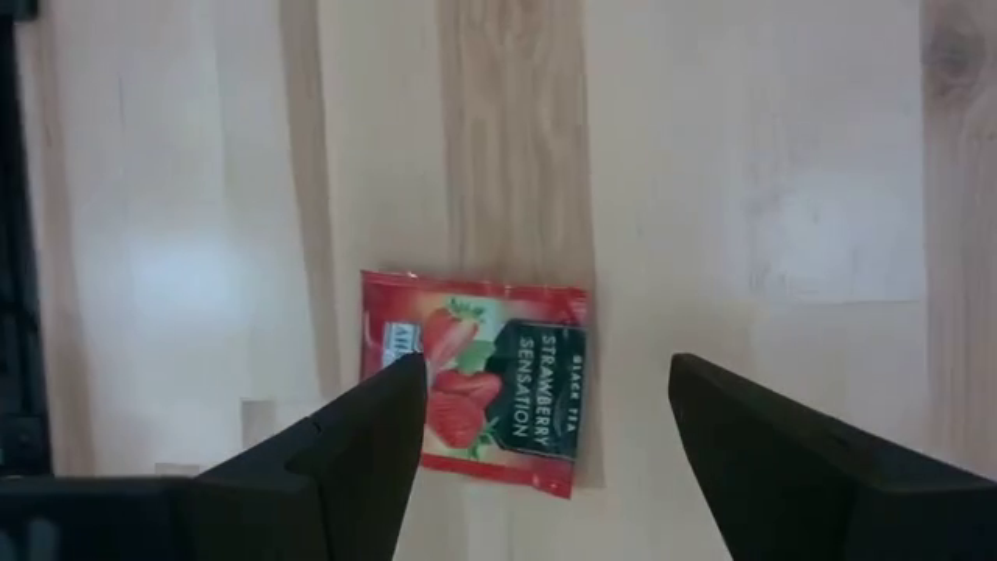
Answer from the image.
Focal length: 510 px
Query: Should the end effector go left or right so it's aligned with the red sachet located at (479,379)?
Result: Left, I think.
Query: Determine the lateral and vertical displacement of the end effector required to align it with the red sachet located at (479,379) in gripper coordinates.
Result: Go 1.7 centimeters to the left and 2.8 centimeters down.
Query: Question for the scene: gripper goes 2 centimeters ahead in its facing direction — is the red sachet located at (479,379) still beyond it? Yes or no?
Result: yes
